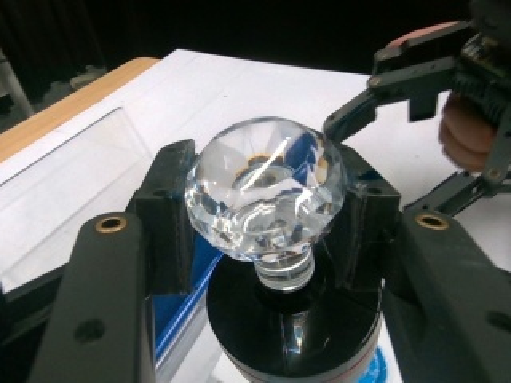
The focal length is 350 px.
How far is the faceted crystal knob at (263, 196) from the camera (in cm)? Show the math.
Real span: about 3.6 cm
Endpoints: (193, 166), (328, 224)
Apparent span = sqrt((328 - 193)^2 + (224 - 166)^2) = 147 px
Depth = focal length * real span / apparent span = 350 * 3.6 / 147 = 8.6 cm
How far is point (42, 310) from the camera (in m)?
0.068
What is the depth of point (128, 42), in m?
1.361
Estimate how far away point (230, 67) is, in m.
0.547
